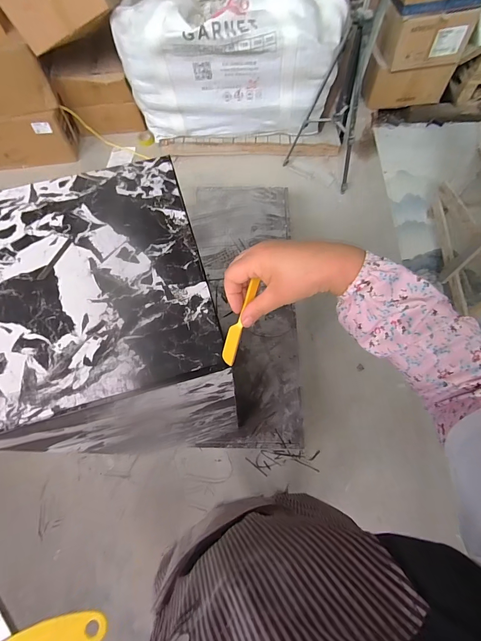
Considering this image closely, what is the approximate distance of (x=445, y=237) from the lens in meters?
1.573

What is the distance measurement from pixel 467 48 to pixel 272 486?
2422 millimetres

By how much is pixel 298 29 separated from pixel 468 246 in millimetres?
1181

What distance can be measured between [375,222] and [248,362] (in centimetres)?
109.1

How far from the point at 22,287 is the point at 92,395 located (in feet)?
0.594

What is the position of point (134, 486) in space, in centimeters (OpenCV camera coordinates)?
(-42.2, 65.8, 127.1)

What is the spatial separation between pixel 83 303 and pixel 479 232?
59.89 inches

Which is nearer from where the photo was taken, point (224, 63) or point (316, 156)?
point (224, 63)

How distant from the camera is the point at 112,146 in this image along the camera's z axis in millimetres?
1954

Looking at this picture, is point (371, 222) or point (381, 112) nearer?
point (371, 222)

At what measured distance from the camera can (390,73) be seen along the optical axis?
1771 mm

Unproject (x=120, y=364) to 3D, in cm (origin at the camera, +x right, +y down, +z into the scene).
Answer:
(-14.0, 5.2, 37.4)

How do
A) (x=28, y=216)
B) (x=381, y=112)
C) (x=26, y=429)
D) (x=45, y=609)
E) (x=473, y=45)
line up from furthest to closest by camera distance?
1. (x=381, y=112)
2. (x=473, y=45)
3. (x=45, y=609)
4. (x=28, y=216)
5. (x=26, y=429)

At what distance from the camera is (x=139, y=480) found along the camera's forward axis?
1.273 metres

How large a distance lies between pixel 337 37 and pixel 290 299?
1.713 meters

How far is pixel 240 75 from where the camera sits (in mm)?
1501

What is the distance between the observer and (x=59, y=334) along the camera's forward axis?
0.387m

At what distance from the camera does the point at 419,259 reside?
5.360 feet

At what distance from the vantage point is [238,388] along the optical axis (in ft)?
4.123

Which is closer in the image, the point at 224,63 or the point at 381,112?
the point at 224,63

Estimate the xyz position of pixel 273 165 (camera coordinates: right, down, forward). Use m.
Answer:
(0.201, -0.943, 1.950)

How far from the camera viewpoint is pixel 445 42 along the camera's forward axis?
158.2cm

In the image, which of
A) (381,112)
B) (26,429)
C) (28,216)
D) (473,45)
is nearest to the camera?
(26,429)
